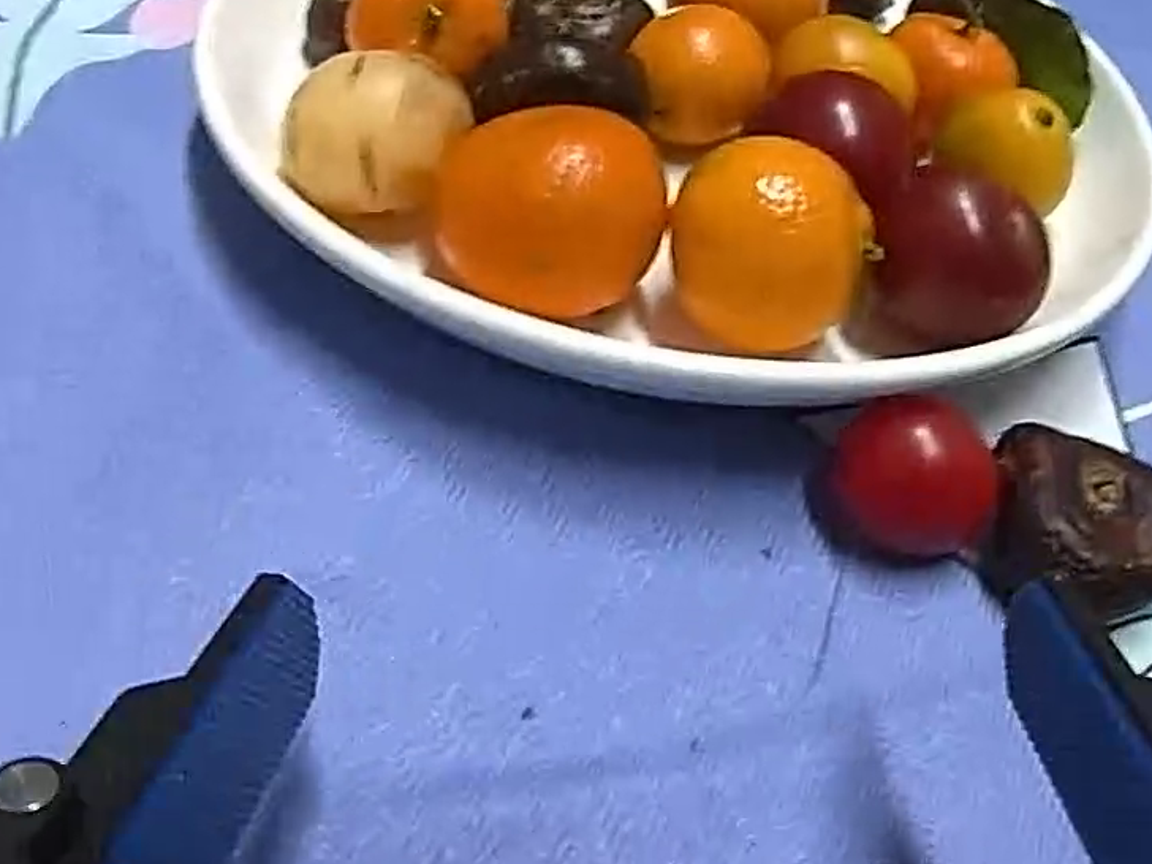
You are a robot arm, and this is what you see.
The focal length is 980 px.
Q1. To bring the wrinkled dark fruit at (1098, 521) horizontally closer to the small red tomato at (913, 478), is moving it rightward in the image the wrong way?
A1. Yes.

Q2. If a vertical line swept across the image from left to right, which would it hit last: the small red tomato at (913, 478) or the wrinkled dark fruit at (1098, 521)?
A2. The wrinkled dark fruit.

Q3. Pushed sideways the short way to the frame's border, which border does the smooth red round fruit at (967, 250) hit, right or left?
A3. Right.

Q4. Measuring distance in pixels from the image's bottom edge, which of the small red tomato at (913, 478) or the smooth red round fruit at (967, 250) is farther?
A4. The smooth red round fruit.

